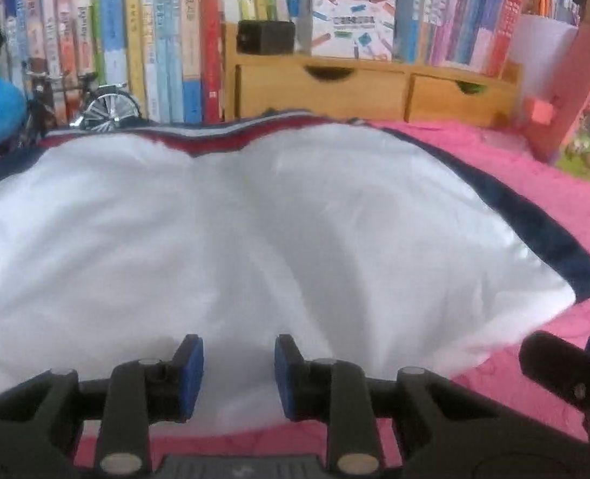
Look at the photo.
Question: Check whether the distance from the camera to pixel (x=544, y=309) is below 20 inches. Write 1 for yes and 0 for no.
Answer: 1

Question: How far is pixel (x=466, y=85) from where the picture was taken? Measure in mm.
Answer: 547 millimetres

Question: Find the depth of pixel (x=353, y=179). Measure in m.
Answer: 0.271 metres

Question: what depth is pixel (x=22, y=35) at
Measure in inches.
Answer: 12.7 inches

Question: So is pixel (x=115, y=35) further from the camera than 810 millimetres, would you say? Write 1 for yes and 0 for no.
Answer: 0

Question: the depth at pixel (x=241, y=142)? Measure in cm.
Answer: 34.3 centimetres

